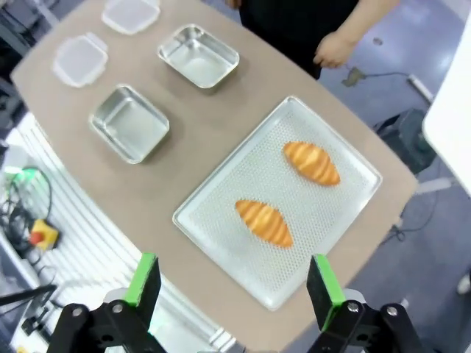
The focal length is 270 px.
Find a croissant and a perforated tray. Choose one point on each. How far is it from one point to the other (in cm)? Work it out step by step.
Croissant: at (263, 220), depth ≈ 52.5 cm
Perforated tray: at (318, 212), depth ≈ 57.5 cm
Gap in the image plane ≈ 12.9 cm
Depth gap = 57.5 − 52.5 = 5.0 cm
Straight-line distance = √(gap in the image plane² + depth gap²) = √(12.9² + 5.0²) = 13.8 cm
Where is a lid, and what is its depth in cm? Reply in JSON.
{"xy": [128, 16], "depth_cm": 65.5}
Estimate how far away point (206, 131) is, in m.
0.604
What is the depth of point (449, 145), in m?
0.606
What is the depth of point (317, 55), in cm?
69.0
